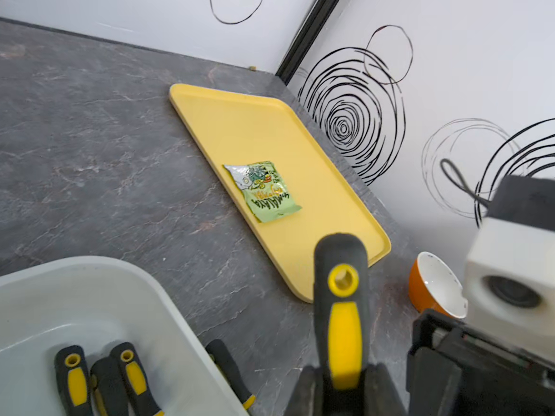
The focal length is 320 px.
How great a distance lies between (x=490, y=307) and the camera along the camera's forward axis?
0.350 feet

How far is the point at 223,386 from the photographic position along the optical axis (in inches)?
9.37

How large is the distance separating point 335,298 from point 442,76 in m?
0.680

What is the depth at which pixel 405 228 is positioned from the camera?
0.723m

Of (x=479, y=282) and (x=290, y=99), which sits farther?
(x=290, y=99)

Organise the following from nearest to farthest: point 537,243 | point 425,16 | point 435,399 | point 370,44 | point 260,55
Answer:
point 537,243 < point 435,399 < point 425,16 < point 370,44 < point 260,55

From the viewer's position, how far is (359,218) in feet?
1.903

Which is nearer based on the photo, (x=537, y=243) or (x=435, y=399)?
(x=537, y=243)

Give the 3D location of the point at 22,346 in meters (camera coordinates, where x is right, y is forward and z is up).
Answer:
(-0.168, 0.260, -0.087)

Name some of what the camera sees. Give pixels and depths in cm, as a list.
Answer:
- orange bowl (432, 288): 50.9 cm

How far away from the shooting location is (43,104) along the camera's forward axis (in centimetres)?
40.3

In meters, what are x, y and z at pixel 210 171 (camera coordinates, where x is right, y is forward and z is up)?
(-0.087, 0.469, 0.048)

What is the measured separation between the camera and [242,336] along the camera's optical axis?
0.342 meters

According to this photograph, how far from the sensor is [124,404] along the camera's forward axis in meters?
0.249

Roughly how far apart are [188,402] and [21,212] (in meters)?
0.208

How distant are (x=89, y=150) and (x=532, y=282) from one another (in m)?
0.423

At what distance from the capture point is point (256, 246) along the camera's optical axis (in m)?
0.425

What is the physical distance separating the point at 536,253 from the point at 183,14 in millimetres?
664
